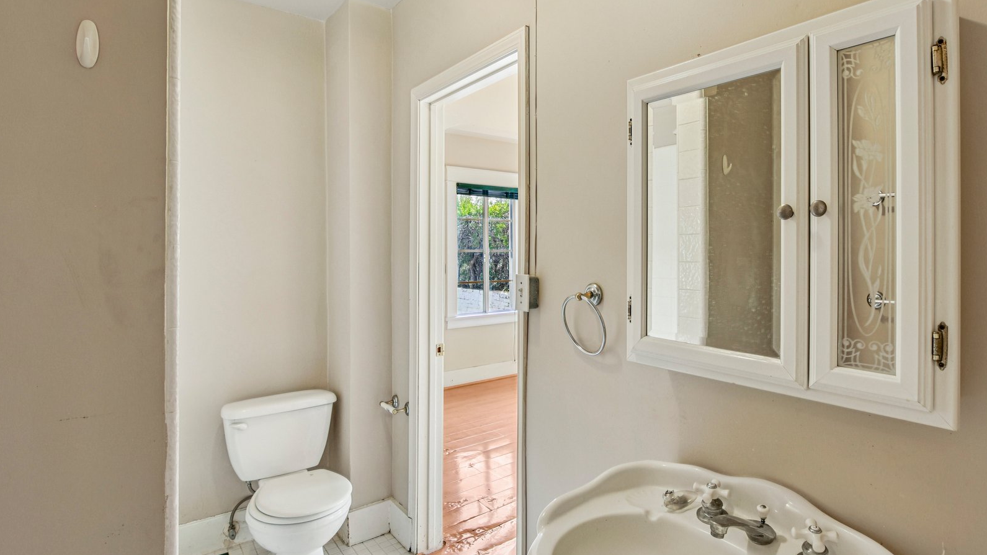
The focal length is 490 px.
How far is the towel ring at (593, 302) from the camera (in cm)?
134.1
